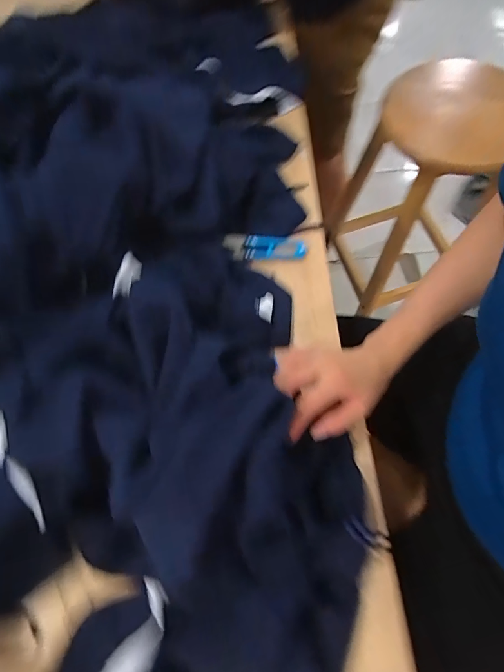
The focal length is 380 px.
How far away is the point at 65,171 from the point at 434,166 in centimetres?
65.4

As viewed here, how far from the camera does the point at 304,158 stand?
557 mm

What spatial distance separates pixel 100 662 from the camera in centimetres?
33.2

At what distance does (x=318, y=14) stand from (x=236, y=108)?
28.5cm

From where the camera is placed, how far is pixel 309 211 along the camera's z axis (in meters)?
0.52

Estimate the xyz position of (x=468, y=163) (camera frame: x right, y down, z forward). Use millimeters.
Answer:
(416, -331, 730)

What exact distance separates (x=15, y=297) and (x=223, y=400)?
0.21m

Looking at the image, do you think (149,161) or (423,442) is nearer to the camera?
(149,161)

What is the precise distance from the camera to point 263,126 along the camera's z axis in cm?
57.7

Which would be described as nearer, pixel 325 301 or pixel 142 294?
pixel 142 294

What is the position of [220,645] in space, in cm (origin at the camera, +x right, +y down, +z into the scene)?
(-2.4, 23.6, 29.0)

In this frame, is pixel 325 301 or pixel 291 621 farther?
pixel 325 301

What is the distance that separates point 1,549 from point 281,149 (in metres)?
0.57

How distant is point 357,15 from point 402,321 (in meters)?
0.63

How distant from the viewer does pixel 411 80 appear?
75.0cm

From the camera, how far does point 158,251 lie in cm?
40.3

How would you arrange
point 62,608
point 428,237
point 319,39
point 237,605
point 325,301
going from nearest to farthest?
point 237,605 → point 62,608 → point 325,301 → point 319,39 → point 428,237

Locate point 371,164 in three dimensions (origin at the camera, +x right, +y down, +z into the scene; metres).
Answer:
(0.274, -0.394, 0.873)

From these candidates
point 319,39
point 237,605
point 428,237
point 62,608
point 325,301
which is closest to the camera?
point 237,605

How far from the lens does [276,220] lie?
1.672 ft

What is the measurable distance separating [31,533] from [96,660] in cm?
12.3

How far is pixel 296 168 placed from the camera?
551 millimetres

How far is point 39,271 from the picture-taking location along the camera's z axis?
0.35 meters
